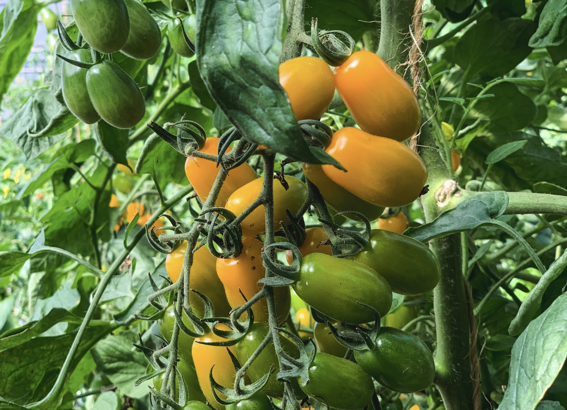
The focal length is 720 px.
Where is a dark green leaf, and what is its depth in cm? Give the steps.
Location: (463, 217)
Endpoints: (411, 237), (507, 197)
Size in pixels = sqrt((507 - 411)^2 + (237 - 197)^2) = 104 px
Physical size: about 5.0 cm
Distance = focal length * physical size / size in pixels = 720 * 5.0 / 104 = 34.6 cm
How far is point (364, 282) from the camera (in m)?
0.308
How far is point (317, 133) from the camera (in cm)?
31.7
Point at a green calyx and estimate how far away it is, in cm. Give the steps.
Location: (331, 44)
Endpoints: (311, 30), (350, 56)
Size in pixels = sqrt((350 - 311)^2 + (56 - 30)^2) = 47 px
Physical size: about 2.1 cm
Distance = focal length * physical size / size in pixels = 720 * 2.1 / 47 = 32.2 cm
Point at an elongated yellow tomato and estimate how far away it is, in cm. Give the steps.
Location: (376, 167)
Endpoints: (328, 146), (421, 189)
Size in pixels = sqrt((421 - 328)^2 + (189 - 146)^2) = 102 px
Physical size: about 4.5 cm
Distance = focal length * physical size / size in pixels = 720 * 4.5 / 102 = 31.8 cm
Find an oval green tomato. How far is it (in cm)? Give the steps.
Location: (342, 289)
Endpoints: (300, 273), (390, 306)
Size in pixels = sqrt((390 - 300)^2 + (306 - 273)^2) = 96 px
Physical size: about 4.1 cm
Distance = focal length * physical size / size in pixels = 720 * 4.1 / 96 = 30.7 cm
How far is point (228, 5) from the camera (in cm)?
25.8
